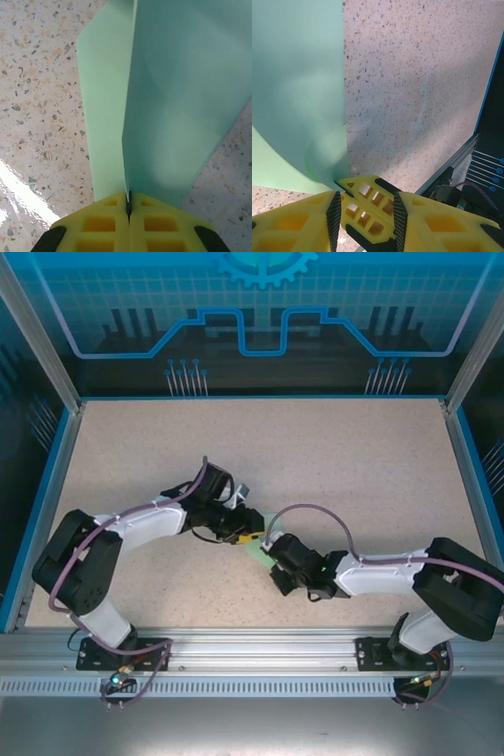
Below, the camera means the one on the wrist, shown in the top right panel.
Give me the depth of the paper at <274, 78>.
about 116mm
Let me check the distance from point <305, 153> to the paper at <274, 78>.
about 61mm
How far is point <380, 154> beyond point <314, 243> as seen from the camera?
about 186mm
Check whether point <346, 95> lies at a greater depth than point <276, 141>.
yes
How far back from the lens is point <305, 153>?
about 152mm
